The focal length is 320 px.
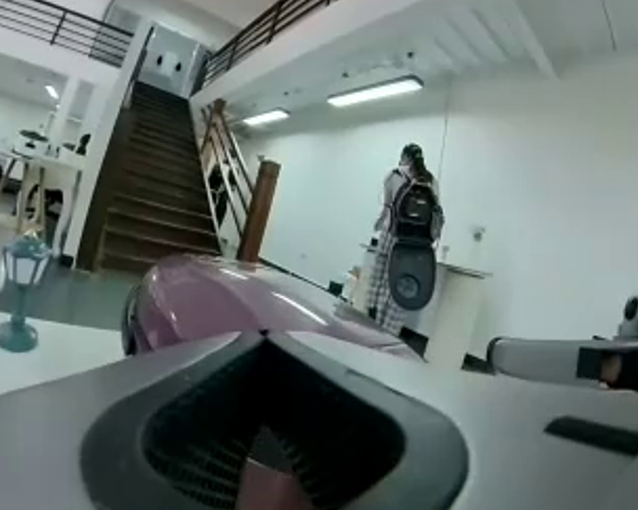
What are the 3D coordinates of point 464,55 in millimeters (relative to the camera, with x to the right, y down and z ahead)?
(1424, -1734, 2491)

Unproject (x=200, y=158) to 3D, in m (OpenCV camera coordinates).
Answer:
(-1.698, -1.360, 4.202)

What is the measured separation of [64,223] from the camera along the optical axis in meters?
1.96

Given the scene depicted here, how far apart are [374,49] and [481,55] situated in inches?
39.47

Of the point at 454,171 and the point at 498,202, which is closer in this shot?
the point at 498,202

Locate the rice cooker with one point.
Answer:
(227, 292)

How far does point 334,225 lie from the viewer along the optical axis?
3.95 meters

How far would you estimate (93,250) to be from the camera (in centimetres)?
206.3

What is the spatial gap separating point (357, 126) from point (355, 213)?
3.617ft

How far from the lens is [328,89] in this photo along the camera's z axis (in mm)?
3766

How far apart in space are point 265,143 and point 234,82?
1596mm

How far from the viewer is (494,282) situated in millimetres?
2562

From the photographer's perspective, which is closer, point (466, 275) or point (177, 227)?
point (466, 275)

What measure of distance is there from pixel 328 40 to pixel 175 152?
2.75 metres

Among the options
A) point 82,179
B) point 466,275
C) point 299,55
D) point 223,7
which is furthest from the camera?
point 223,7

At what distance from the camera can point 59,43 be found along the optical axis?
150.30 inches

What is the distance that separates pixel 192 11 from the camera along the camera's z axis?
17.647 ft

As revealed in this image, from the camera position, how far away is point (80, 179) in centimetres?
192.8
